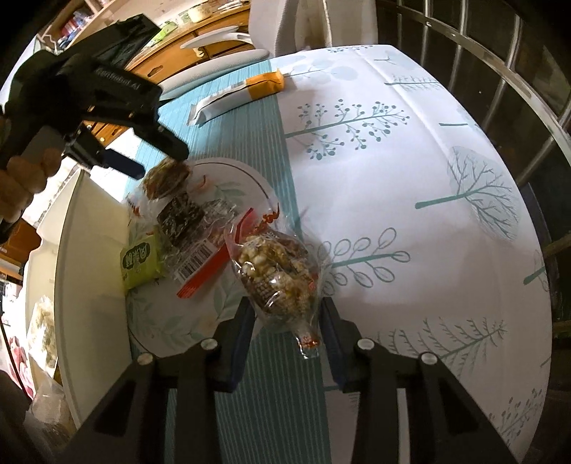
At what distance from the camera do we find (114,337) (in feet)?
0.47

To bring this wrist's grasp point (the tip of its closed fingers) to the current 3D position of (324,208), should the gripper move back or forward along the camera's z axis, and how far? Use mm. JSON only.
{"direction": "forward", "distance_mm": 29}

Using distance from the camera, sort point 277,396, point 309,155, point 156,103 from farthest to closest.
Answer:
1. point 309,155
2. point 277,396
3. point 156,103

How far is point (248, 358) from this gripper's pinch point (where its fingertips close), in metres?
0.05

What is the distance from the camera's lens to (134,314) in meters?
0.17

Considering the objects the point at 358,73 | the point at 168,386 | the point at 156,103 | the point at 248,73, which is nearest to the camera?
the point at 168,386

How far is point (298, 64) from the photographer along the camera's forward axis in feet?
0.78

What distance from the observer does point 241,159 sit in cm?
19.4

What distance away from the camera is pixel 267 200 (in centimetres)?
17.1

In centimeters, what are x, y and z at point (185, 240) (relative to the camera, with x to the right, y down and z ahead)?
(-8.4, -0.5, 16.9)

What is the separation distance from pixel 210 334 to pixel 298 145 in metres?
0.17

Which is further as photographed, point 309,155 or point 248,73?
point 248,73

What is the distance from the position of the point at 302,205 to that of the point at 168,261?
4.66 inches

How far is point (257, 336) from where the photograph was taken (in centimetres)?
14.1

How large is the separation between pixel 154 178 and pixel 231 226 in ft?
0.31

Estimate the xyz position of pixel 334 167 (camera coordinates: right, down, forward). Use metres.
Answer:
(0.039, -0.064, 0.167)

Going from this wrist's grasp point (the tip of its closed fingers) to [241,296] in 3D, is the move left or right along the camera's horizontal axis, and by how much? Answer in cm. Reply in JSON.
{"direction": "left", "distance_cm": 3.4}

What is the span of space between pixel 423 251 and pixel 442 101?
19.8 centimetres

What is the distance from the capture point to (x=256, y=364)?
0.13 meters

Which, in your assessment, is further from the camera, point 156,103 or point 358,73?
point 358,73

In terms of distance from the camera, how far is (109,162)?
0.496 feet

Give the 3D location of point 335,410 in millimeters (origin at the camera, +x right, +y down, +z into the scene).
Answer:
(32, 109, 112)

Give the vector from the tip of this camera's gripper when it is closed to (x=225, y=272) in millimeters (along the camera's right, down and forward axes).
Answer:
(-48, -16, 32)

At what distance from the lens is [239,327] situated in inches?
3.62

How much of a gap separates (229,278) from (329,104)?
19.9 centimetres

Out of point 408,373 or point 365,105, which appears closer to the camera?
point 408,373

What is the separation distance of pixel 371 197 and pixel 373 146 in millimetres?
53
